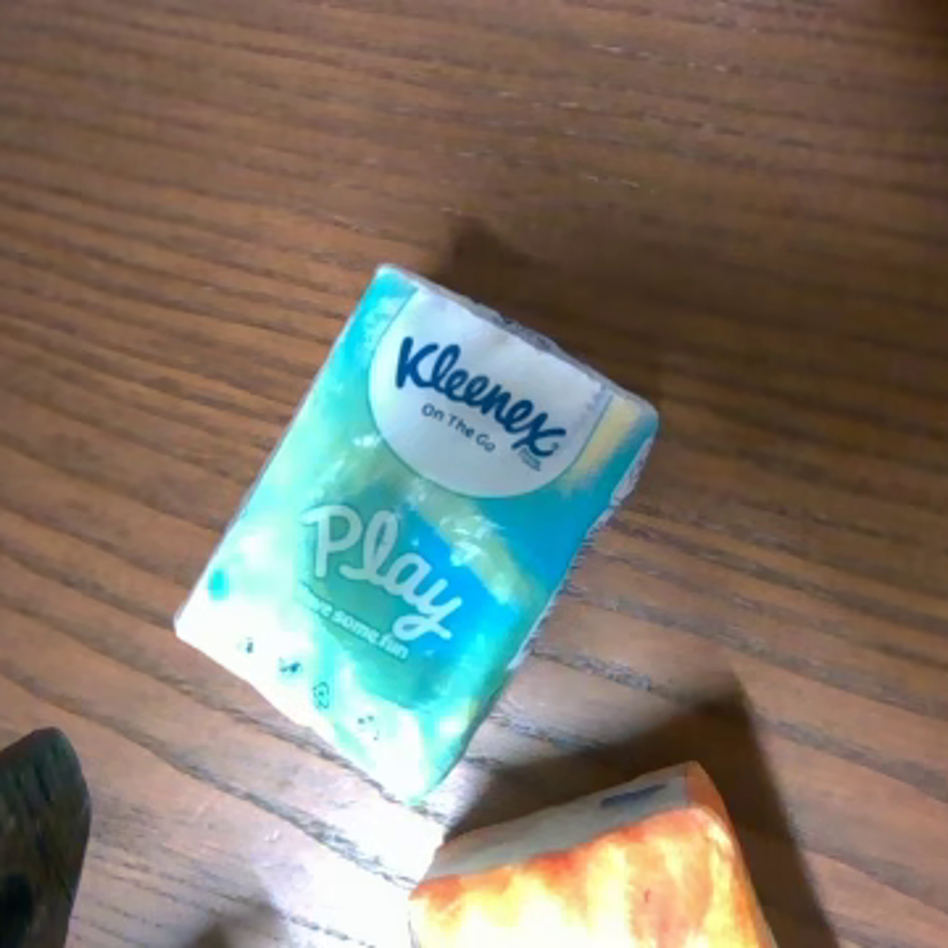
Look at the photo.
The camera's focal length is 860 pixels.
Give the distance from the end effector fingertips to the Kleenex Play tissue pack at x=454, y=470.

5.1 centimetres.

